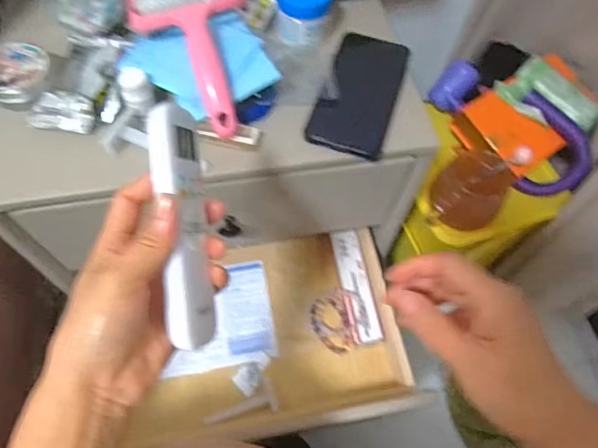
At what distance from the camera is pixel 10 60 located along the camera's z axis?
457 mm

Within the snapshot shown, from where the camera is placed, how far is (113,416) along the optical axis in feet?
0.793

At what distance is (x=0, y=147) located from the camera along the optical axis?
0.446 metres

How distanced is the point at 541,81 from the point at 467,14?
0.197 m

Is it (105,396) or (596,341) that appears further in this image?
(596,341)

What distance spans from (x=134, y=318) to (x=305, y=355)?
0.409m

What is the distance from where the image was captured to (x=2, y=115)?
0.455 meters

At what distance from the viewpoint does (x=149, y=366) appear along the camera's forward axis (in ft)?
0.855

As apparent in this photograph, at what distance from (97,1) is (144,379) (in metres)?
0.441

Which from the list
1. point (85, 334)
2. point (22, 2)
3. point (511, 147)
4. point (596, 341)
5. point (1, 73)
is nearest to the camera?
point (85, 334)

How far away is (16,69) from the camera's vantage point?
45.3 cm

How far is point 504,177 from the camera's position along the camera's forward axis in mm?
609

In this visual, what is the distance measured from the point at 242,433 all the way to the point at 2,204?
356mm

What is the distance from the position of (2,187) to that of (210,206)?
26.0 centimetres

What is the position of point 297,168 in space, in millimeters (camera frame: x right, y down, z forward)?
(-1, -54, 452)

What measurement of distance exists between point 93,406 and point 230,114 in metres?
0.275

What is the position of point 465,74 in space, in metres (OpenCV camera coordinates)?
(0.248, -0.223, 0.689)

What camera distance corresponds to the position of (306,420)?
547mm

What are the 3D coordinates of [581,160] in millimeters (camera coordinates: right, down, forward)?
(377, -84, 617)

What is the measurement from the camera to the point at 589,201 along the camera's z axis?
594 mm

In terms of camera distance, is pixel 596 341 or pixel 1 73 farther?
pixel 596 341

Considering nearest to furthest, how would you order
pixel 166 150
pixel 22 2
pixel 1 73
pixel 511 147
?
1. pixel 166 150
2. pixel 1 73
3. pixel 22 2
4. pixel 511 147
